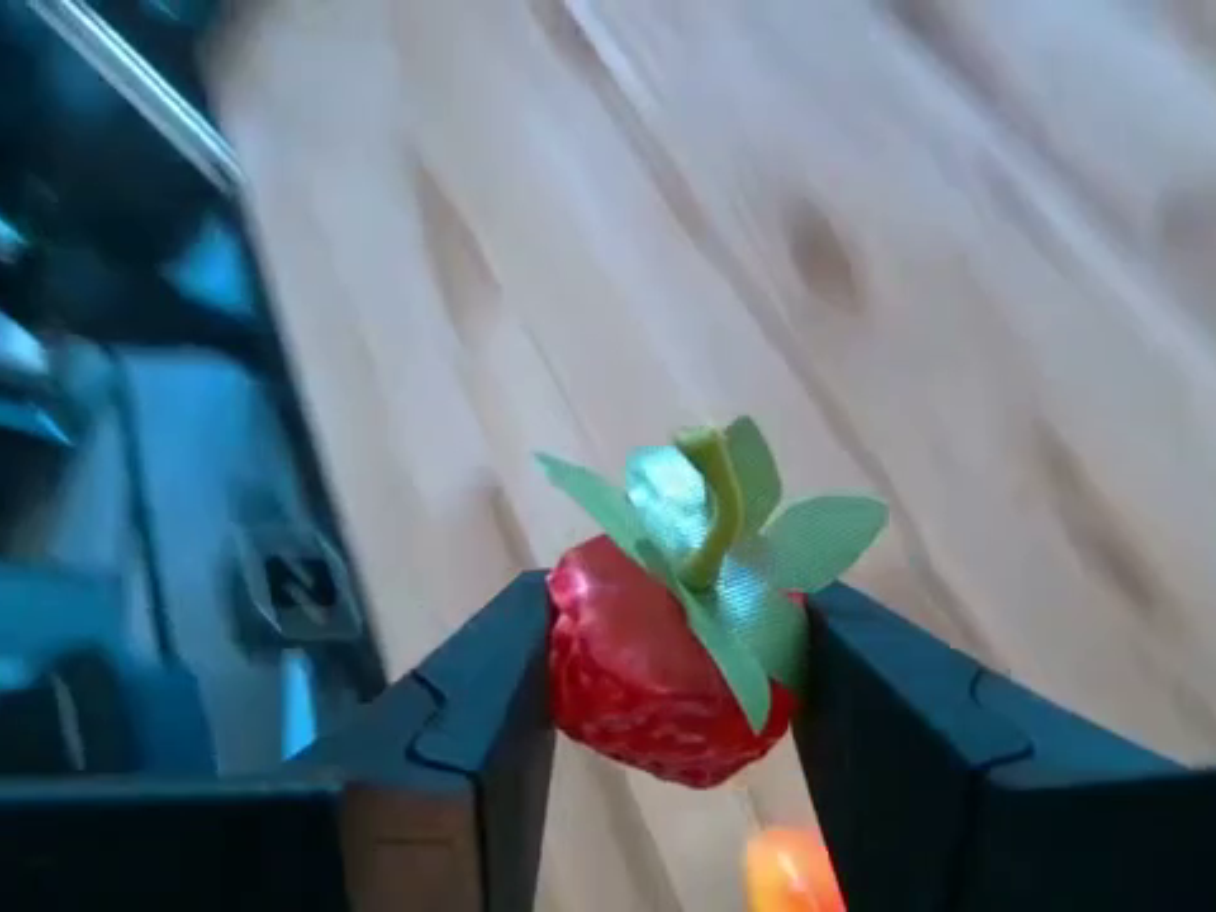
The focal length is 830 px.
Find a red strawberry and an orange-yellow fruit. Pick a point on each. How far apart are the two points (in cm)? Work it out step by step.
Red strawberry: at (644, 705), depth ≈ 8.9 cm
Orange-yellow fruit: at (791, 852), depth ≈ 22.9 cm
Gap across the image ≈ 9.7 cm
Depth gap = 22.9 - 8.9 = 14.0 cm
Straight-line distance = sqrt(gap across the image^2 + depth gap^2) = sqrt(9.7^2 + 14.0^2) = 17.0 cm
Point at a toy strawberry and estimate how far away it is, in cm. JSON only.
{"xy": [677, 604], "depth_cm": 9.5}
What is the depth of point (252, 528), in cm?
35.8
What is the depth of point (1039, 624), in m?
0.219
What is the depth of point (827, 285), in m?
0.273
